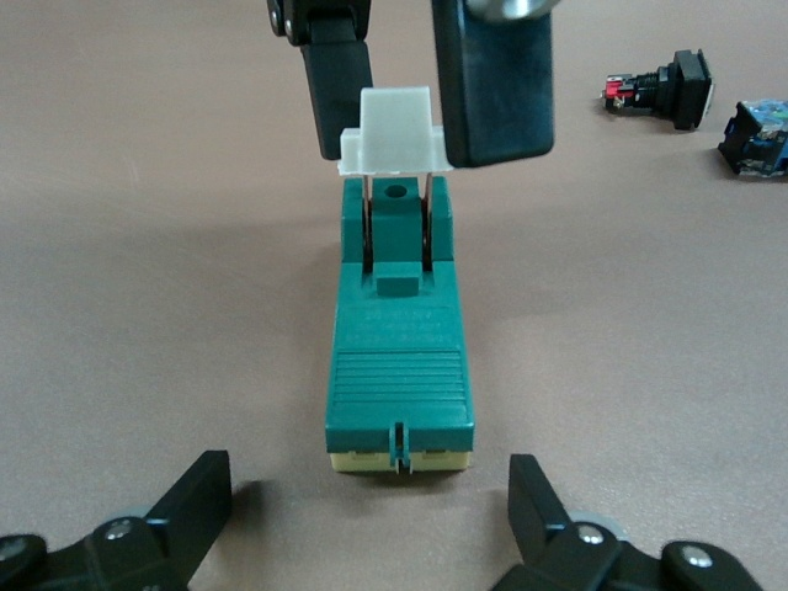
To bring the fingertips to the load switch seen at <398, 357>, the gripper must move 10 millimeters right, 46 millimeters up and 11 millimeters back.
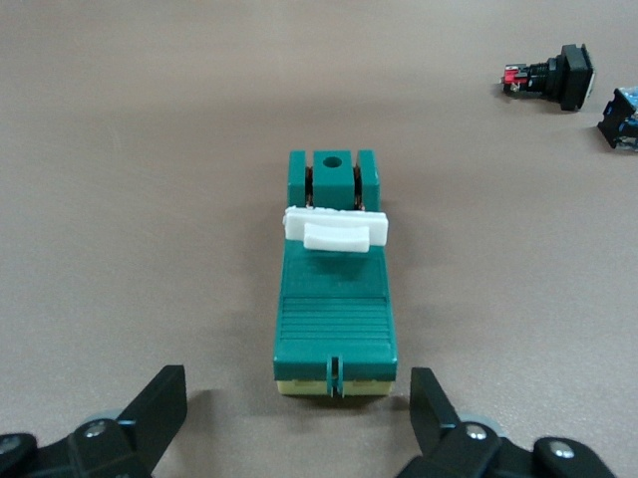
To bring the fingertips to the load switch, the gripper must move 15 millimeters right, 43 millimeters up and 14 millimeters back.
